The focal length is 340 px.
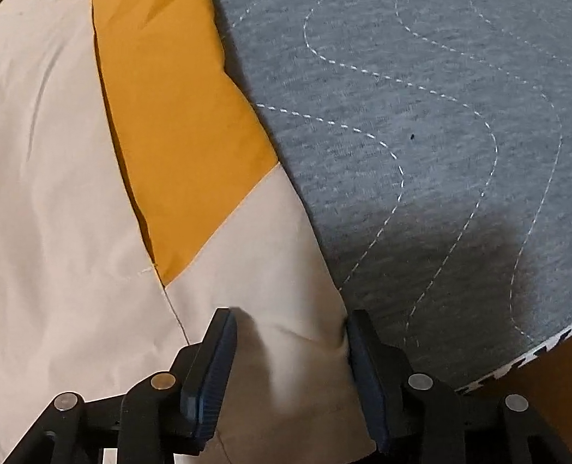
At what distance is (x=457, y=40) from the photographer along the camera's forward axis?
0.474 feet

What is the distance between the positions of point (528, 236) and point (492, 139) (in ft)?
0.17

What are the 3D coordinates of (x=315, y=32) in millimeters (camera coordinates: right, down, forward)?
(15, -104, 153)

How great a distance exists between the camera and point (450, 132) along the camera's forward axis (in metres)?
0.14

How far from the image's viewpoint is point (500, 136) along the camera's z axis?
5.46 inches

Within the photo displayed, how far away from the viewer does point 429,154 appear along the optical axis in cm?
14.2

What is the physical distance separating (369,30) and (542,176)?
0.388 feet

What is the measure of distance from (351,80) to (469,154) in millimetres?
66

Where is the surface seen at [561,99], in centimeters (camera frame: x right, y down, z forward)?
(16.1, -7.7, 13.6)

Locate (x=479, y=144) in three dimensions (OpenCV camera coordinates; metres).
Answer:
(0.093, -0.042, 0.140)

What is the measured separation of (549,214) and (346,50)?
0.13 metres

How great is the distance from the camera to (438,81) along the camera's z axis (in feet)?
0.47

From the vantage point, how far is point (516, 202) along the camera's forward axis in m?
0.14

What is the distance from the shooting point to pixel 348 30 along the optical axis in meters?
0.15

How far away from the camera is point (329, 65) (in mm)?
150

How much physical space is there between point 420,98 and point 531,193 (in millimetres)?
74

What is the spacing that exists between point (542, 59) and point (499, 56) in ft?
0.12

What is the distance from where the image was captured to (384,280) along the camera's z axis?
0.457 ft
